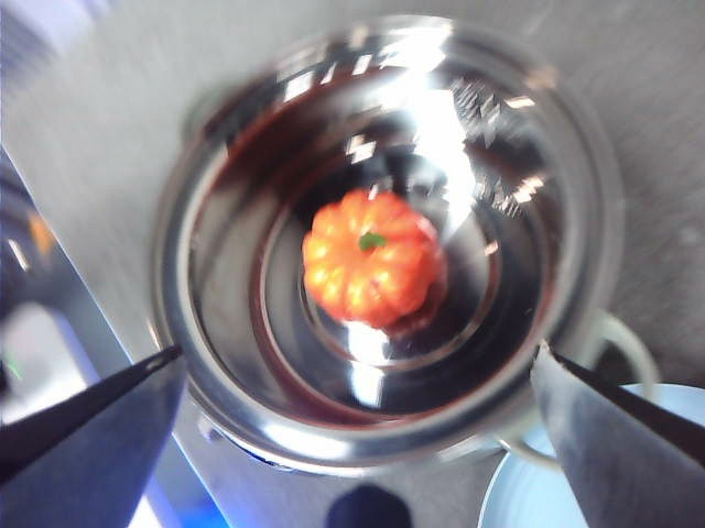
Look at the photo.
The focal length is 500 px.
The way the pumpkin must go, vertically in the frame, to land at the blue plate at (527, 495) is down.
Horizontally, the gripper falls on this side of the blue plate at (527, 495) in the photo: left
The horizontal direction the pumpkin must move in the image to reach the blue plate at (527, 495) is right.
